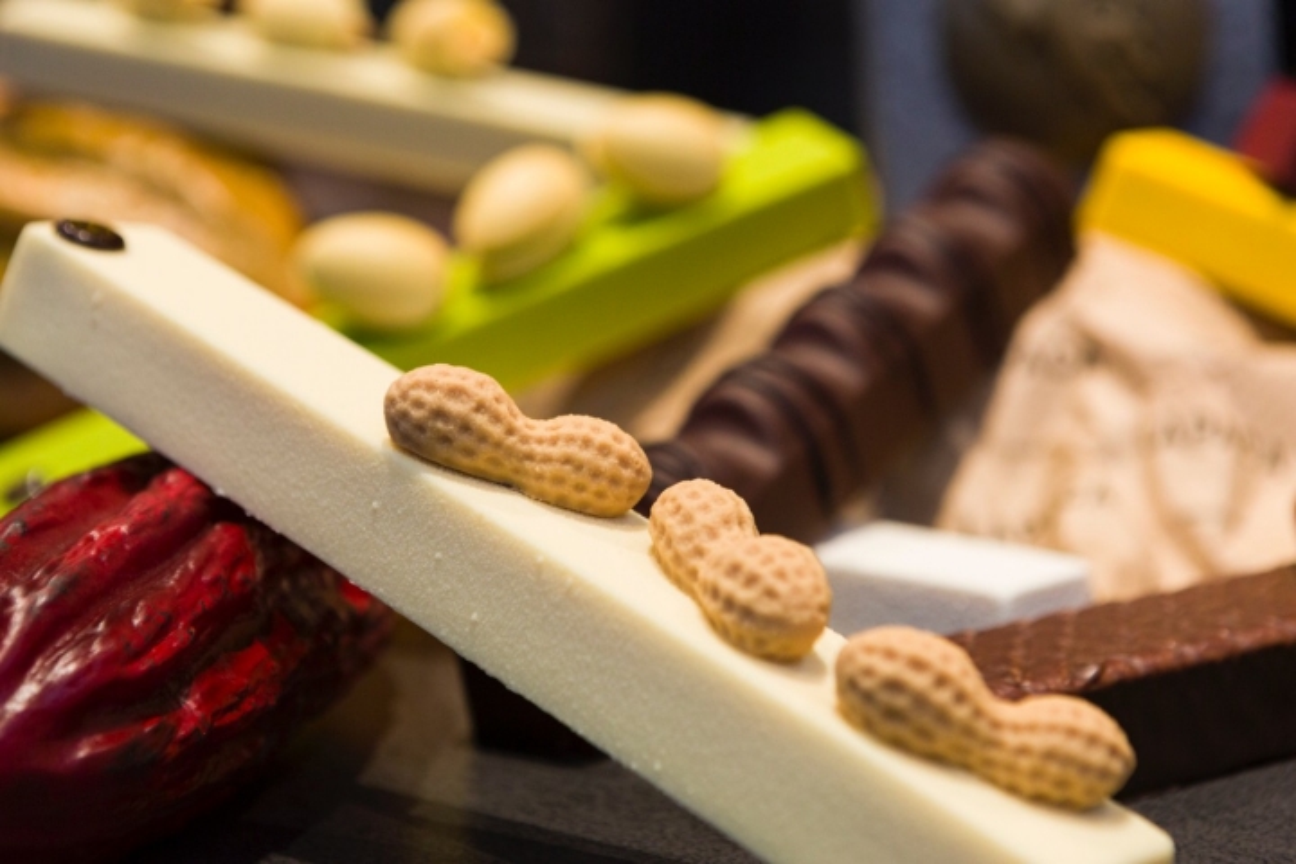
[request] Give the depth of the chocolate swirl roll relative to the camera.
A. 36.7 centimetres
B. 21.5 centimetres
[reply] A. 36.7 centimetres
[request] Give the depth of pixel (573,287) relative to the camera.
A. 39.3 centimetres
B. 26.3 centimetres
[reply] A. 39.3 centimetres
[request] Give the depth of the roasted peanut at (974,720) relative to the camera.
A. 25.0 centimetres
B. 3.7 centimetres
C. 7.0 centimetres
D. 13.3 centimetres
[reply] A. 25.0 centimetres
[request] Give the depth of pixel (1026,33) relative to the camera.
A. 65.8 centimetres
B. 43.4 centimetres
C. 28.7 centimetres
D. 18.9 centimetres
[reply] B. 43.4 centimetres
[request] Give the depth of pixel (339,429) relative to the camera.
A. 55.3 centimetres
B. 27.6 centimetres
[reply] B. 27.6 centimetres
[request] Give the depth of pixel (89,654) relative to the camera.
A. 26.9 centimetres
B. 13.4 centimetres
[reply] A. 26.9 centimetres
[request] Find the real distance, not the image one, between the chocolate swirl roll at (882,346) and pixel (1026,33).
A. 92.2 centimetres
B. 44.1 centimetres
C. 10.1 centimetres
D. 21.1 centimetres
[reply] C. 10.1 centimetres
